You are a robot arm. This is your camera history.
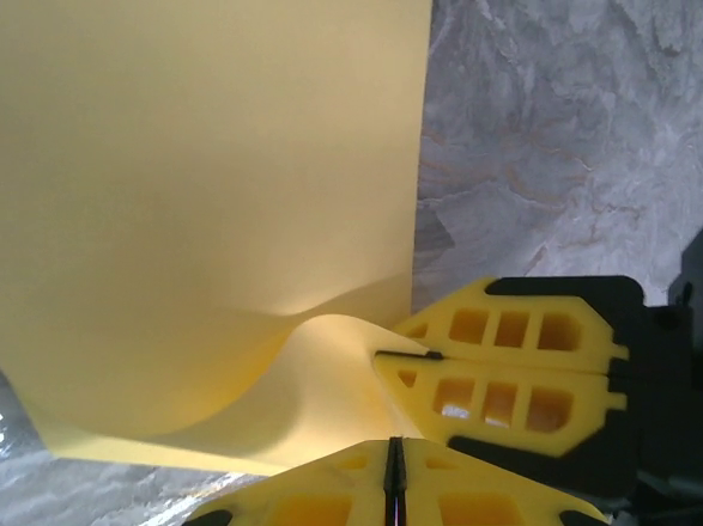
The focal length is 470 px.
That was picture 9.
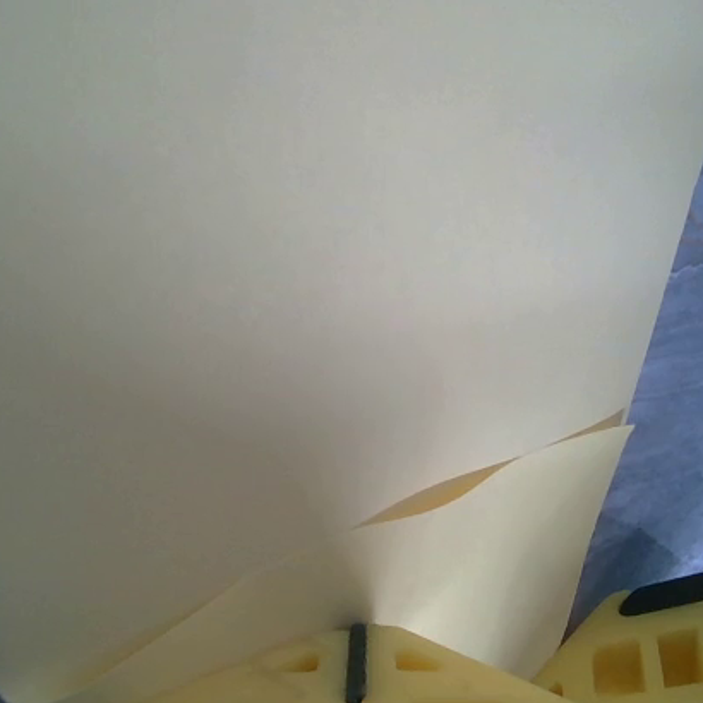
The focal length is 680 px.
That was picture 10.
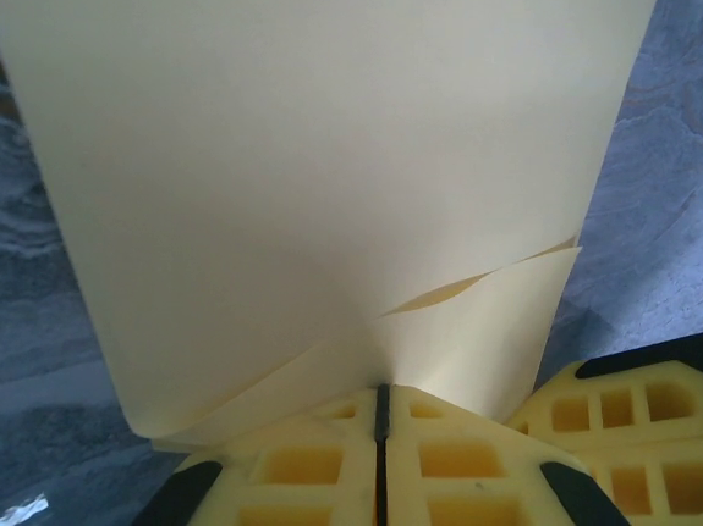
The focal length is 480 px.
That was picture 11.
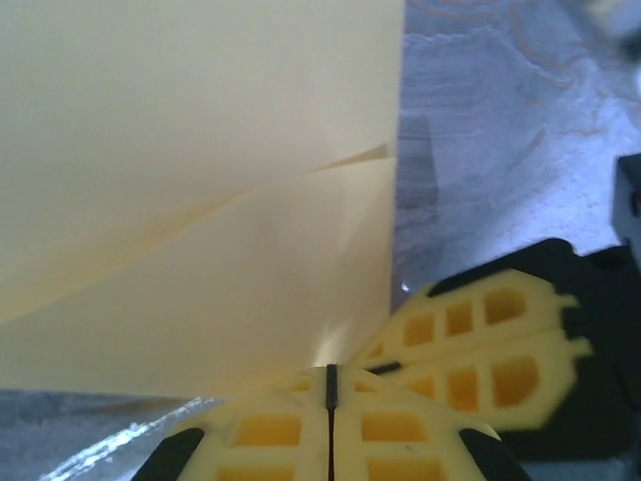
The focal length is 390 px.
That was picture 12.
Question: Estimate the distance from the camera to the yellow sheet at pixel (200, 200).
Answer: Around 0.070 m.

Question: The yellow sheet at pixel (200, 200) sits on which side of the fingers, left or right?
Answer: I'd say left.

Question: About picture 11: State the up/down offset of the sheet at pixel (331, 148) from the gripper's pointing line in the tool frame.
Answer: Shift 0.054 m up to line up.

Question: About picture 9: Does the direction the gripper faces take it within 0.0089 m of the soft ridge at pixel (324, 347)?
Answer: No.

